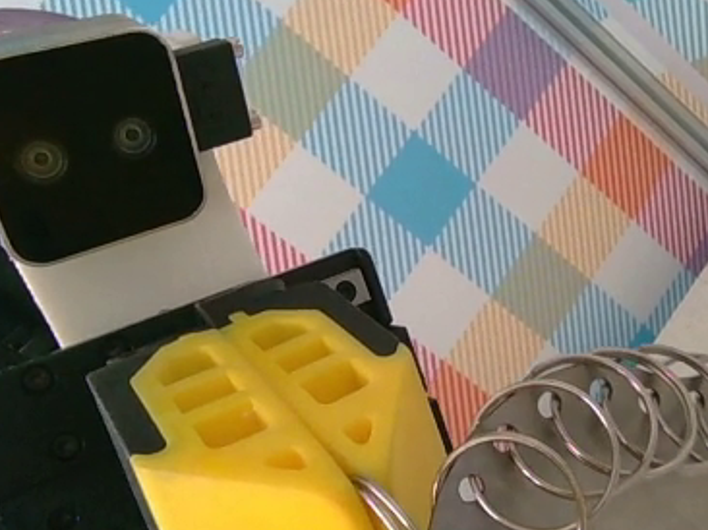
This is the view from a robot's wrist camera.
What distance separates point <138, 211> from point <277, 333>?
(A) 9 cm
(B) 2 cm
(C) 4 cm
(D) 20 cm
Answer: C
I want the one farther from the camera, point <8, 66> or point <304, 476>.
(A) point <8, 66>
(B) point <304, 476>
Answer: A
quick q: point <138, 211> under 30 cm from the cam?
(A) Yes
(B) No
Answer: A
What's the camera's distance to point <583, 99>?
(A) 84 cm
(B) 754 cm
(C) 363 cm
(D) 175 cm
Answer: A
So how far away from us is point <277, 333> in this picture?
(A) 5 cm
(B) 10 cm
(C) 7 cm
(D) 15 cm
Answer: D
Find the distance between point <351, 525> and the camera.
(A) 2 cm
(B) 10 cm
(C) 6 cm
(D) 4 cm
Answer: B
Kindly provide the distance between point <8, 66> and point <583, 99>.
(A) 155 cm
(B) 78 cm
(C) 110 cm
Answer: B
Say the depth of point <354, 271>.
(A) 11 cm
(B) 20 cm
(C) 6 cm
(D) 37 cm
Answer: B
